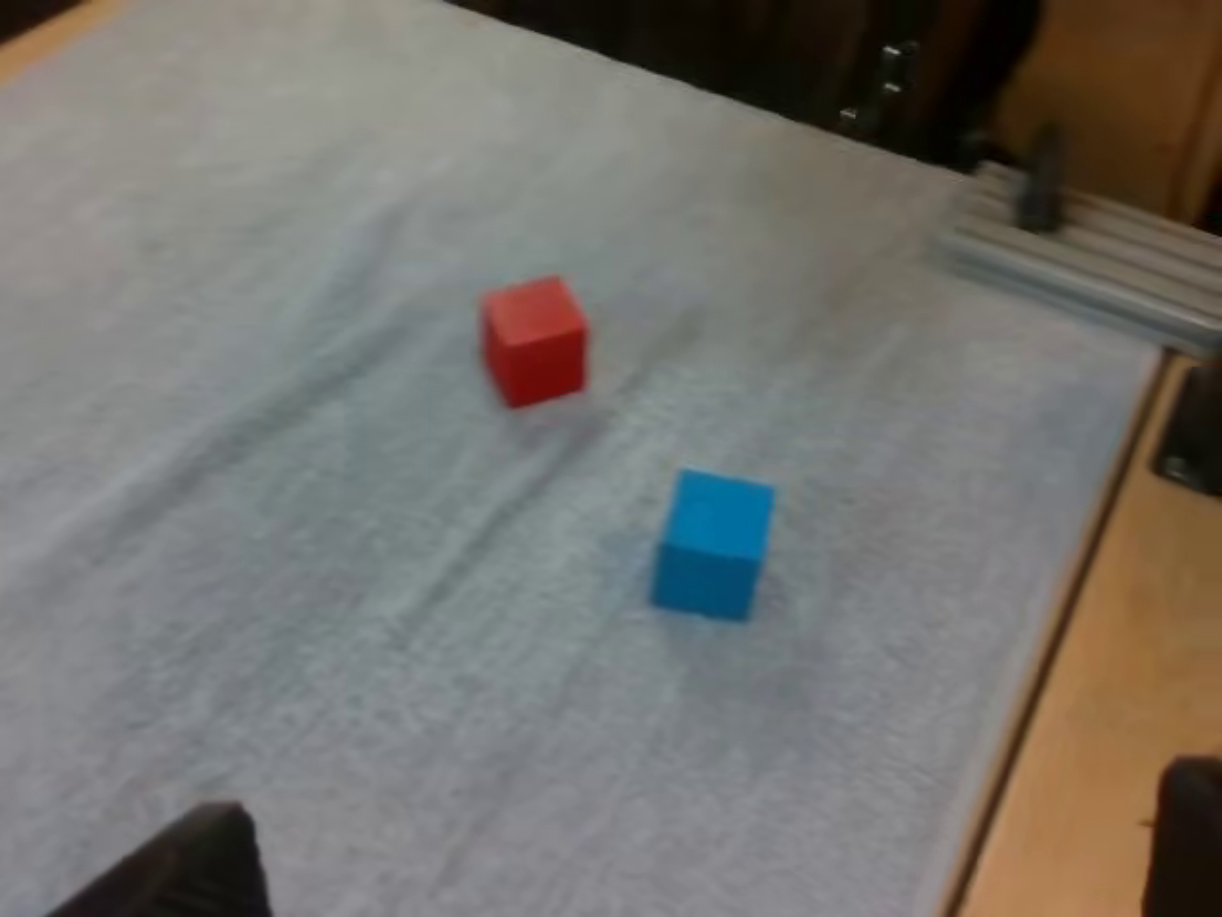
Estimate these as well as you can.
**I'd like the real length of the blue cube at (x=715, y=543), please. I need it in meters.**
0.057 m

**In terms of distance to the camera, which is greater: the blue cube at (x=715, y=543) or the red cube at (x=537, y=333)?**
the red cube

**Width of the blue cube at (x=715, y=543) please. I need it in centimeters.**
4.0 cm

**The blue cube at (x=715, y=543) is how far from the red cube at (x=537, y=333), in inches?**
5.8 in

